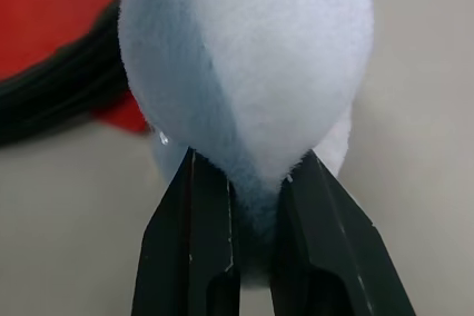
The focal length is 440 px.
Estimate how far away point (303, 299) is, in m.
0.063
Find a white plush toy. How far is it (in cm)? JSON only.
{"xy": [246, 20], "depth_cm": 7.1}
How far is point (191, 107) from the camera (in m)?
0.072
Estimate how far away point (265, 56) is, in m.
0.070
